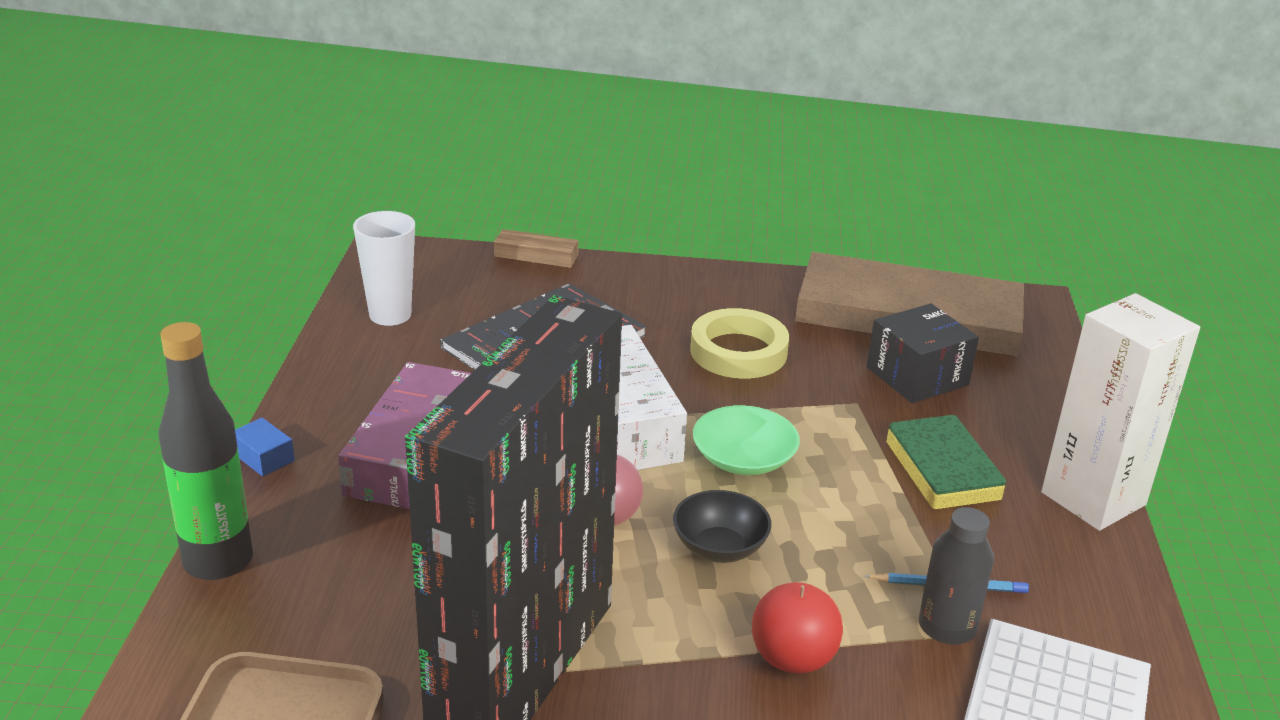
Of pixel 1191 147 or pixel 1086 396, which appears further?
pixel 1191 147

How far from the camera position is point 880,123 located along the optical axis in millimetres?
3889

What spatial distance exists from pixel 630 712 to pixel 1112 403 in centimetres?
51.2

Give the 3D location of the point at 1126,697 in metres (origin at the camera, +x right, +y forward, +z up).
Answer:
(0.383, 1.085, -0.266)

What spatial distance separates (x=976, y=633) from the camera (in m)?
1.16

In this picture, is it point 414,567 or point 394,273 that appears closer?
point 414,567

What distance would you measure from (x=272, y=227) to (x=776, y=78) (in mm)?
1580

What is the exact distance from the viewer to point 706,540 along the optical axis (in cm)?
124.2

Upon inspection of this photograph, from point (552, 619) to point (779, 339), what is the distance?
0.55 meters

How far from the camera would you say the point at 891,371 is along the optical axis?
1.47 metres

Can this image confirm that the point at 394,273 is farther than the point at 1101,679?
Yes

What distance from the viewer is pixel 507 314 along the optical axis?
1548mm

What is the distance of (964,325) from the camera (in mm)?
1533

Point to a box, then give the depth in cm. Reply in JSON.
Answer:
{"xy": [1118, 409], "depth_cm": 122.4}

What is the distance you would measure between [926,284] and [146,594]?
1328 mm

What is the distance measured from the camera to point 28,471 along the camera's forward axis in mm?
2418

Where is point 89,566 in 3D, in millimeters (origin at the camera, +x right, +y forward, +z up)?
(-886, 2219, -333)

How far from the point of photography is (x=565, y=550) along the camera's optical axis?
103.4 cm
